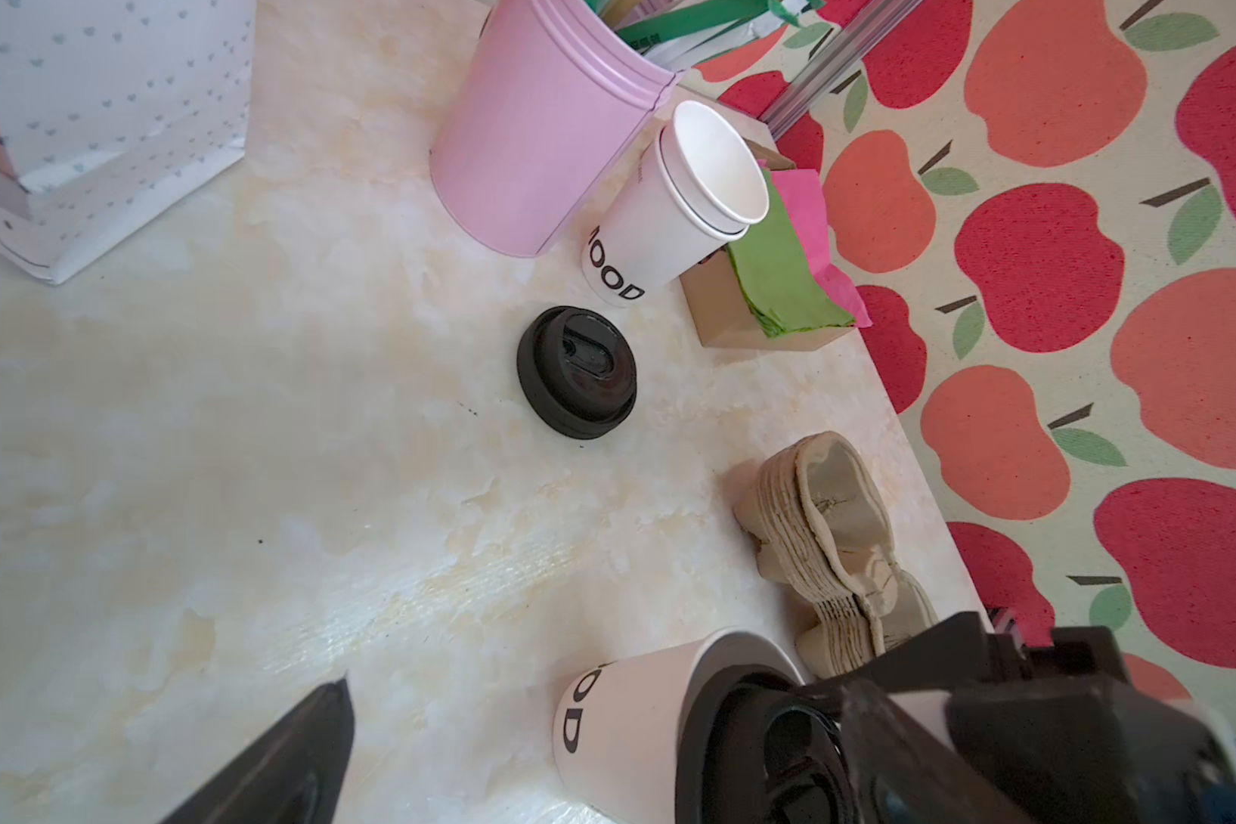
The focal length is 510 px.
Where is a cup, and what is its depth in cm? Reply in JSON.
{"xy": [624, 707], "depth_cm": 22.3}
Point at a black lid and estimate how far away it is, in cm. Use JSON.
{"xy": [573, 354], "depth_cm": 33.8}
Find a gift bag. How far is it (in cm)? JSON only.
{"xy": [64, 96], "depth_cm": 16.4}
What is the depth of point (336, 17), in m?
0.354
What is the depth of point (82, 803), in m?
0.171
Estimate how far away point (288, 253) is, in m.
0.277
